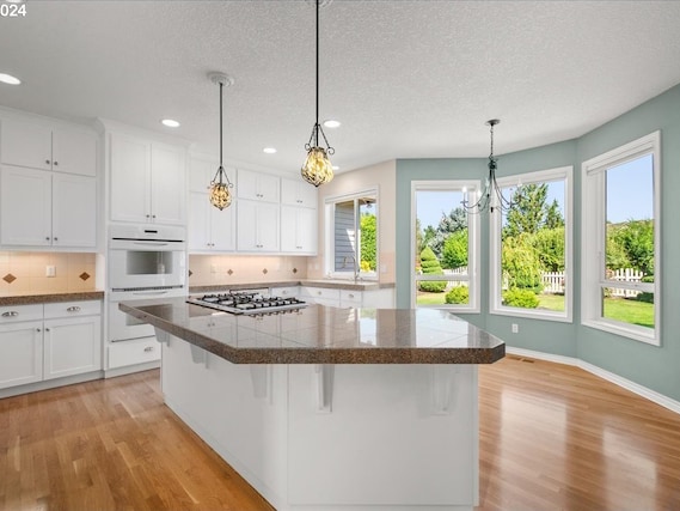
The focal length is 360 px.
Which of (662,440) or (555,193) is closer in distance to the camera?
(662,440)

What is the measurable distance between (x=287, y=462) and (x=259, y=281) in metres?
3.75

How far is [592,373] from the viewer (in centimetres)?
368

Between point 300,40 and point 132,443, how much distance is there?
2795 millimetres

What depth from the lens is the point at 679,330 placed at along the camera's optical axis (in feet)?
8.98

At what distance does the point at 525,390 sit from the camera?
319 centimetres

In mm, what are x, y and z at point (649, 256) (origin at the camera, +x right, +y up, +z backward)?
(2837, -11, -3163)

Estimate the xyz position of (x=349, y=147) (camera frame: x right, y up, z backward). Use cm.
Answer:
(12, 129, -430)

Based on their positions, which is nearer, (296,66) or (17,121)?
(296,66)

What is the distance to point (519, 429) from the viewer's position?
8.11 feet

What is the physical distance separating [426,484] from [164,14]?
276cm

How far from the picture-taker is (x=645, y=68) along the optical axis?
97.3 inches

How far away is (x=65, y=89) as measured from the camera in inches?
115

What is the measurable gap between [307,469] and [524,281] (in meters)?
3.74

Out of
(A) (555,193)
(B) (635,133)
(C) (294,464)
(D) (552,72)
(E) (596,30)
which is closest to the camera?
(C) (294,464)

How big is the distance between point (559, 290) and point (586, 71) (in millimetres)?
2537

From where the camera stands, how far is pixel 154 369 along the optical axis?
4.05 m

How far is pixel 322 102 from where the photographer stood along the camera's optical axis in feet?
10.1

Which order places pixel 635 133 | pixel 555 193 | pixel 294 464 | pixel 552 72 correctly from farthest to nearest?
1. pixel 555 193
2. pixel 635 133
3. pixel 552 72
4. pixel 294 464

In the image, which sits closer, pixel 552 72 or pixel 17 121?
pixel 552 72

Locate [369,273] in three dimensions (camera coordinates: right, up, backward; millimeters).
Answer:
(441, -261, -5174)

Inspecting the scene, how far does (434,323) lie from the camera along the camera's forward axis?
70.0 inches

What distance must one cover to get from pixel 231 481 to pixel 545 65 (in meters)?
3.28
